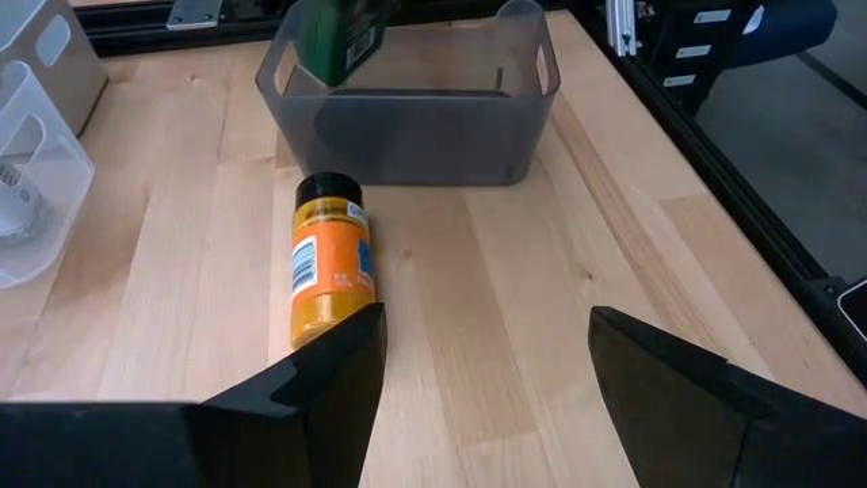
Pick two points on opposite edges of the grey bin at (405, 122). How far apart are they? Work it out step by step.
Real size: about 18.7 cm
Edge pixels: (260, 93), (554, 93)
Size in the image = 554 - 260 = 294 px
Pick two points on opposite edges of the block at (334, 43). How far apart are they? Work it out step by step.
Real size: about 4.9 cm
Edge pixels: (298, 43), (379, 43)
Size in the image = 379 - 298 = 81 px
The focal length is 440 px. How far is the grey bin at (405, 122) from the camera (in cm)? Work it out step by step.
Depth = focal length * real size / size in the image = 440 * 18.7 / 294 = 28.0 cm
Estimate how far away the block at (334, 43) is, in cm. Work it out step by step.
Depth = focal length * real size / size in the image = 440 * 4.9 / 81 = 26.6 cm
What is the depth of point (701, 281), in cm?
29.0
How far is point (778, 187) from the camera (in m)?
1.460
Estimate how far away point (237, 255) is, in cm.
30.5
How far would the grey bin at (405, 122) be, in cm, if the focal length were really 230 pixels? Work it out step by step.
Depth = focal length * real size / size in the image = 230 * 18.7 / 294 = 14.6 cm
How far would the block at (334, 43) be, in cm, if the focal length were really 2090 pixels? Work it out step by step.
Depth = focal length * real size / size in the image = 2090 * 4.9 / 81 = 126.4 cm
